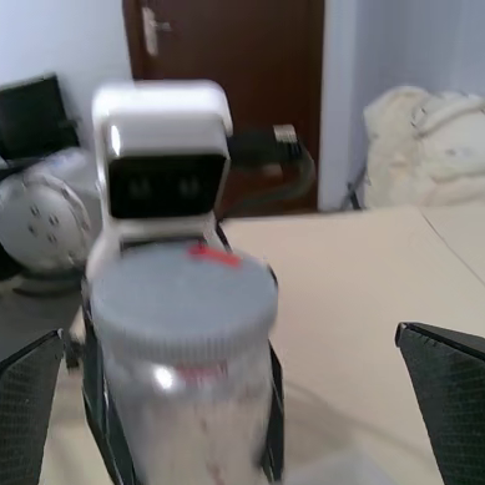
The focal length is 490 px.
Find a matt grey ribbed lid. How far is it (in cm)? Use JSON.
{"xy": [168, 304], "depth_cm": 11.7}
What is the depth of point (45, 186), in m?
0.263
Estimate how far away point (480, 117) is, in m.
1.076
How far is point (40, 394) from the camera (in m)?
0.086
